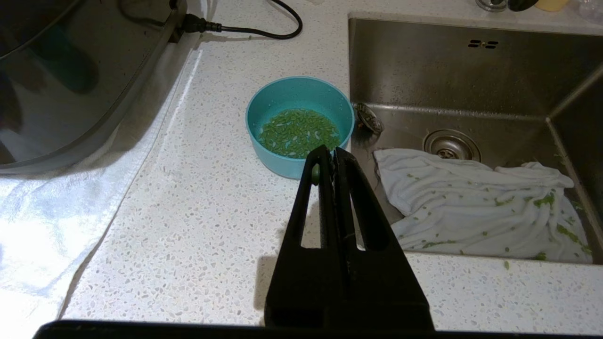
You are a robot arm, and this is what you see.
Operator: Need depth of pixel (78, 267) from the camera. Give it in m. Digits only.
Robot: 0.263
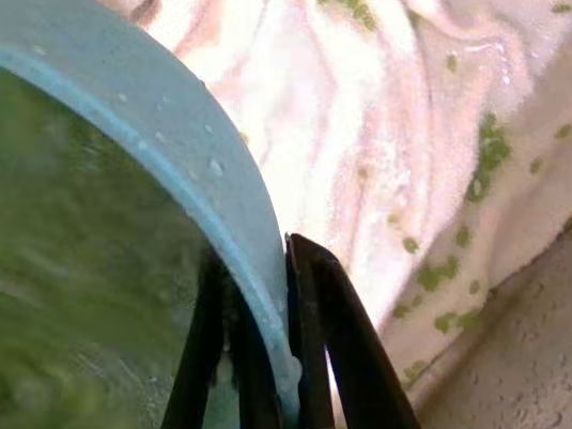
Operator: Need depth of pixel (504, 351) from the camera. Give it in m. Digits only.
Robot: 0.342
